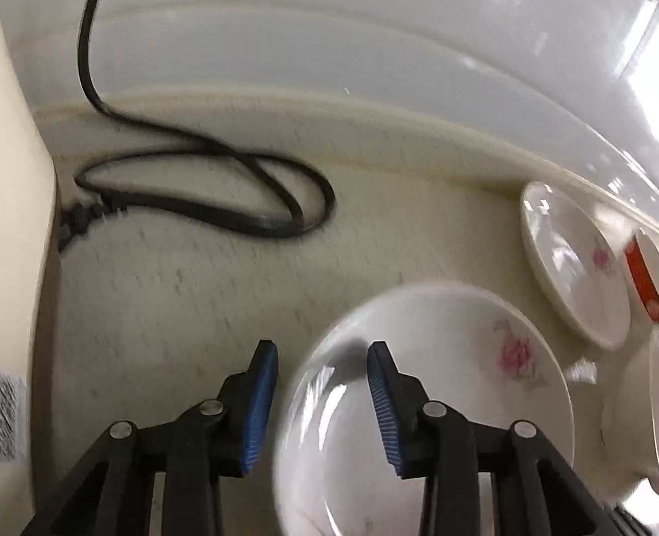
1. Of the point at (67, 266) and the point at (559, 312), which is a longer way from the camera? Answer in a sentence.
The point at (559, 312), it's more distant.
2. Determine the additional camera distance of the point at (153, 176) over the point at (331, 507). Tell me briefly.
1.9 in behind.
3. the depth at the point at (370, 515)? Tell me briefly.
Roughly 4.2 in.
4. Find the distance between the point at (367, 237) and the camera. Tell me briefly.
6.6 in from the camera.
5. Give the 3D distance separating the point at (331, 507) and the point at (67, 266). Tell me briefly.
Roughly 6.7 in in a straight line.
